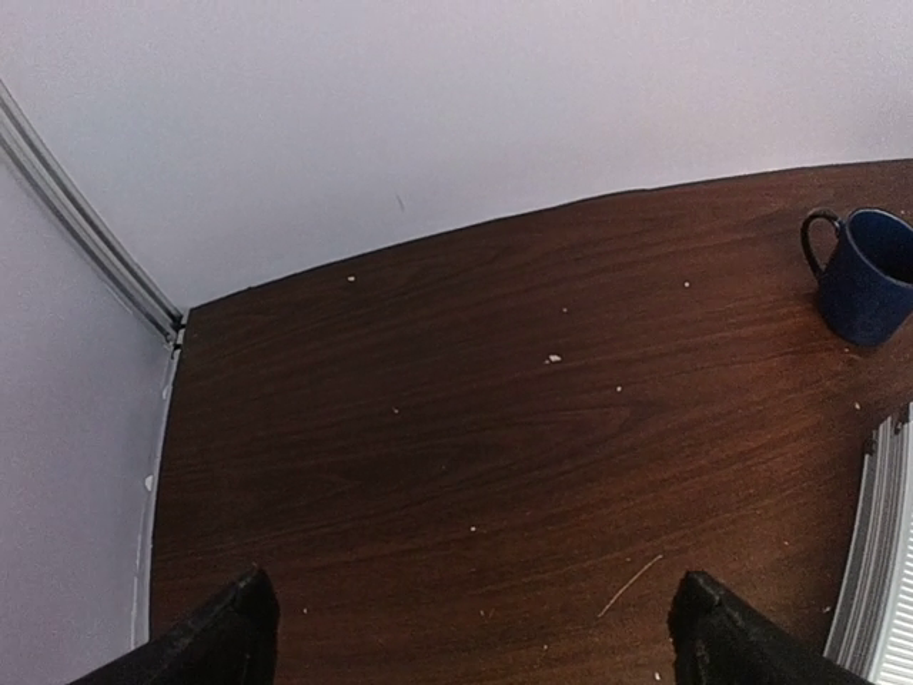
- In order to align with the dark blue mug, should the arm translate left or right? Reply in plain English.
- For the dark blue mug, it's right.
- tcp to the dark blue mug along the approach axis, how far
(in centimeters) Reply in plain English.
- 20.8 cm forward.
